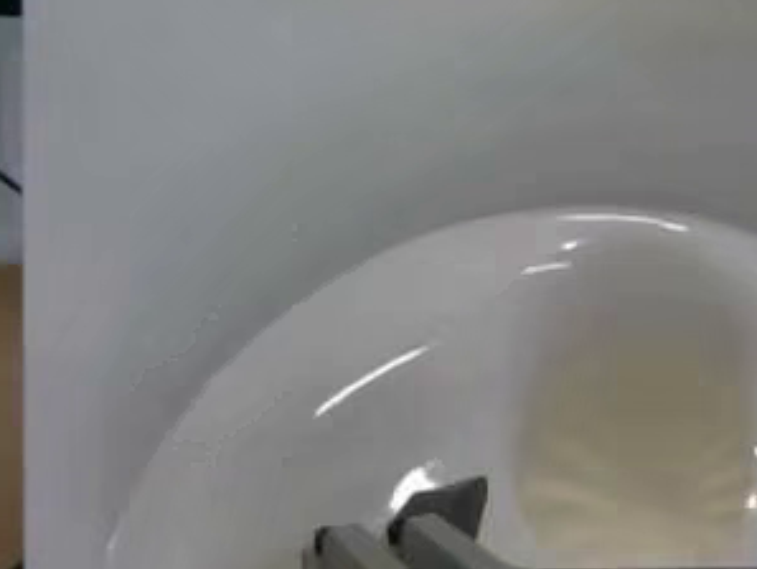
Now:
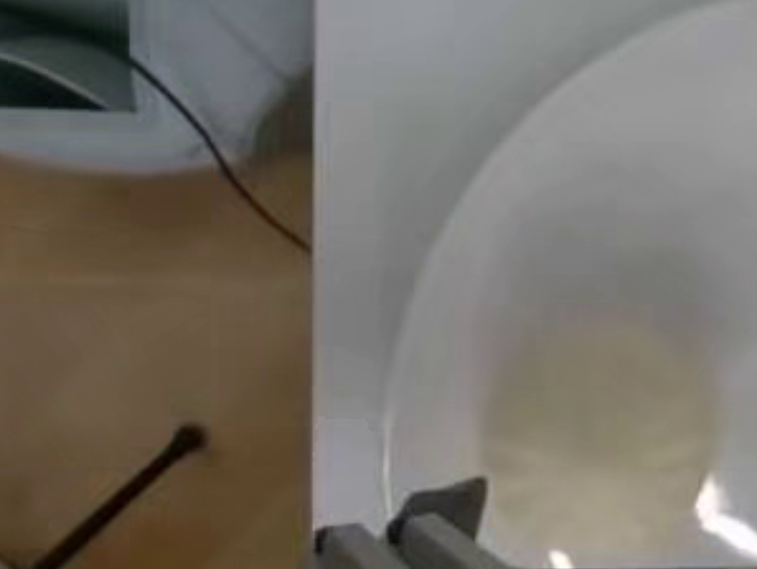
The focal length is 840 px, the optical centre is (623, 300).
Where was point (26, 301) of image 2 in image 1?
out of view
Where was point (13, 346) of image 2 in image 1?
out of view
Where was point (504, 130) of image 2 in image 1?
[237, 343]
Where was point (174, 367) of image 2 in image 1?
hidden
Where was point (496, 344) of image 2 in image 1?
out of view
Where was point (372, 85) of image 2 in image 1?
[91, 297]
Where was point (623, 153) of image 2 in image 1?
[355, 375]
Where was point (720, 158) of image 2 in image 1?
[464, 374]
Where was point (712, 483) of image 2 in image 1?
out of view
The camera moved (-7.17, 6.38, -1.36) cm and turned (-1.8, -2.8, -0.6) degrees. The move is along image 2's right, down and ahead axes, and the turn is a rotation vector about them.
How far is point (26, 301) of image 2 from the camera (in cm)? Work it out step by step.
Match in image 1: out of view, so can't triangulate
Depth by eye ≈ 100.2 cm
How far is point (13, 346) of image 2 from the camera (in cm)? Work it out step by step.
Match in image 1: out of view, so can't triangulate
Depth by eye ≈ 100.6 cm
